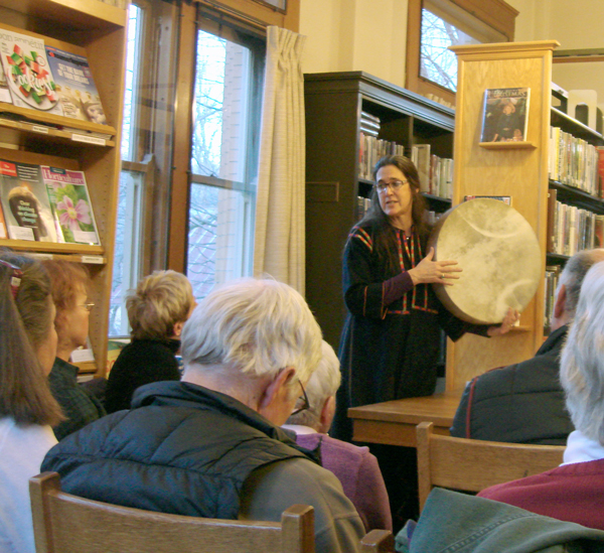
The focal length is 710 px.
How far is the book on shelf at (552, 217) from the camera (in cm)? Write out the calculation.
Opposite edges: (553, 189), (550, 252)
Actual size ≈ 32.0 cm
Apparent size = √((553 − 550)² + (252 − 189)²) = 63 px
Depth = focal length × actual size ÷ apparent size = 710 × 32.0 ÷ 63 = 360.6 cm
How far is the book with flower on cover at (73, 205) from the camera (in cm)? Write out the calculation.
Opposite edges: (61, 168), (79, 243)
Actual size ≈ 29.1 cm
Apparent size = √((79 − 61)² + (243 − 168)²) = 77 px
Depth = focal length × actual size ÷ apparent size = 710 × 29.1 ÷ 77 = 268.3 cm
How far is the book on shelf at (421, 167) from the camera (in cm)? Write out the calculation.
Opposite edges: (422, 143), (422, 192)
Actual size ≈ 31.9 cm
Apparent size = 192 − 143 = 49 px
Depth = focal length × actual size ÷ apparent size = 710 × 31.9 ÷ 49 = 462.2 cm
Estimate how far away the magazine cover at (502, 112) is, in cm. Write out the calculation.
Opposite edges: (504, 88), (504, 143)
Actual size ≈ 25.6 cm
Apparent size = 143 − 88 = 55 px
Depth = focal length × actual size ÷ apparent size = 710 × 25.6 ÷ 55 = 330.5 cm
